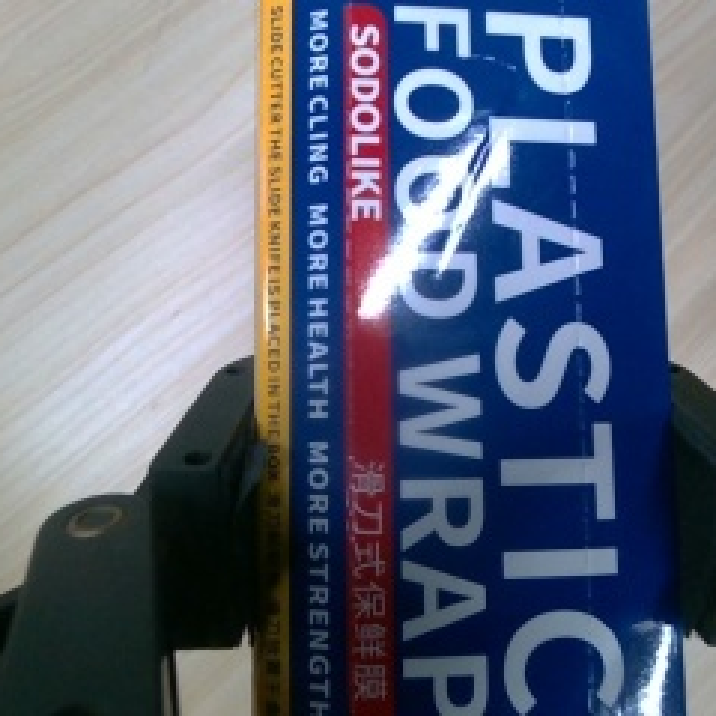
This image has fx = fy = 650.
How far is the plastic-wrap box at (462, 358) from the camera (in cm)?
8.3
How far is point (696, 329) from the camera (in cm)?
29.6
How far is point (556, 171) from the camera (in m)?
0.085
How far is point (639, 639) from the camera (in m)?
0.078
